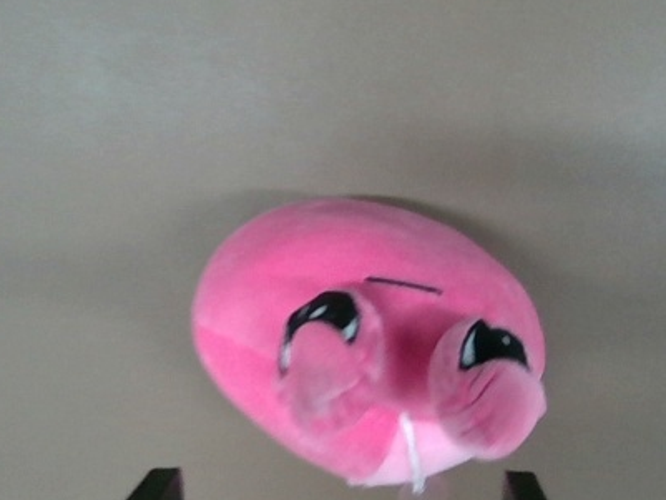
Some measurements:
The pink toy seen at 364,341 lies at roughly 9.6 inches from the camera.
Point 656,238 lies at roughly 15.8 inches from the camera.
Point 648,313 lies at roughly 16.2 inches from the camera.
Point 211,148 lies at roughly 15.8 inches from the camera.
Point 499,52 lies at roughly 15.1 inches from the camera.
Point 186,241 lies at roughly 16.2 inches from the camera.
